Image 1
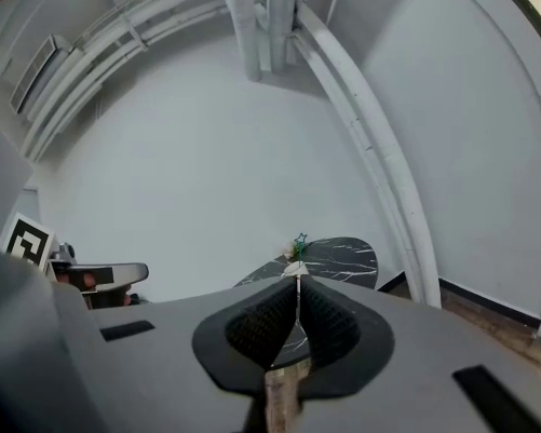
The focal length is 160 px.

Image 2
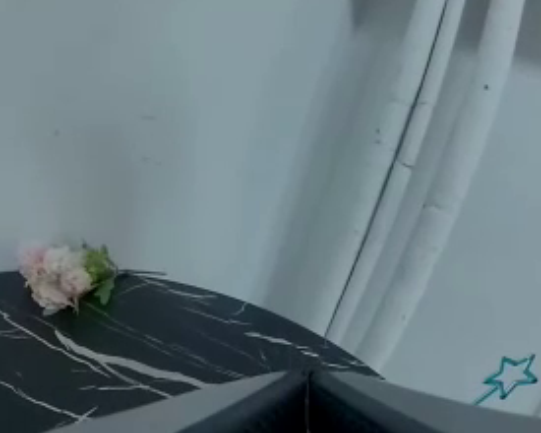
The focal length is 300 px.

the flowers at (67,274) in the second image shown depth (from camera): 38.6 cm
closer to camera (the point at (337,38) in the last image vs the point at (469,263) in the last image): the point at (469,263) in the last image
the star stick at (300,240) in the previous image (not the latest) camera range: 113.0 cm
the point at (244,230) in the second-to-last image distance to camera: 115.2 cm
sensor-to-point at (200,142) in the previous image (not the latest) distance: 113.5 cm
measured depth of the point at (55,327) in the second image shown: 35.9 cm
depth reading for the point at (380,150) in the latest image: 73.0 cm
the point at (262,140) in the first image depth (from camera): 110.5 cm
